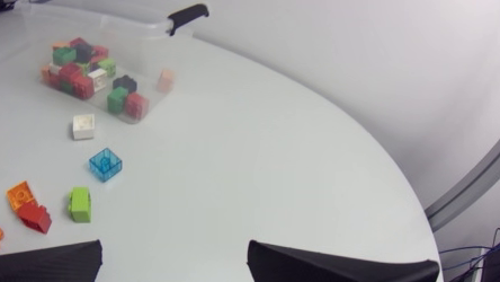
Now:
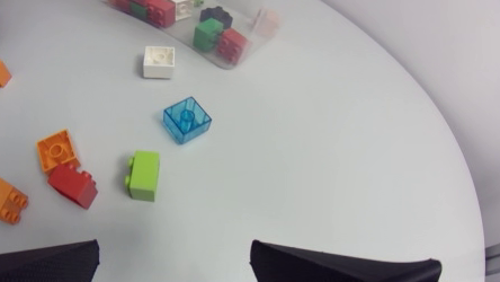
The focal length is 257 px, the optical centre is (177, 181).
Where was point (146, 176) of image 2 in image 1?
[82, 202]
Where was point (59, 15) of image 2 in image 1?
[7, 94]
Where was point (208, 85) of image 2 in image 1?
[121, 137]
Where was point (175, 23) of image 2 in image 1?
[94, 93]
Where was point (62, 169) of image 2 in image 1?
[27, 206]
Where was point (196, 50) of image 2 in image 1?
[110, 113]
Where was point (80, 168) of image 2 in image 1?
[38, 204]
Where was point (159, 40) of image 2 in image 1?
[82, 109]
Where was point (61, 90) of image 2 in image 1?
[17, 155]
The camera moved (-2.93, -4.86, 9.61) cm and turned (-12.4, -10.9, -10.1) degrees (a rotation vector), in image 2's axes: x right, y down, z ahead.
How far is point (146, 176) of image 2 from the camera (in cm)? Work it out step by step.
In image 1: (82, 202)
Lens distortion: too large to triangulate
Depth by eye ≈ 19.1 cm
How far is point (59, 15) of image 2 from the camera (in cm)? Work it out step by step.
In image 1: (7, 94)
Lens distortion: too large to triangulate
Depth by eye ≈ 30.1 cm
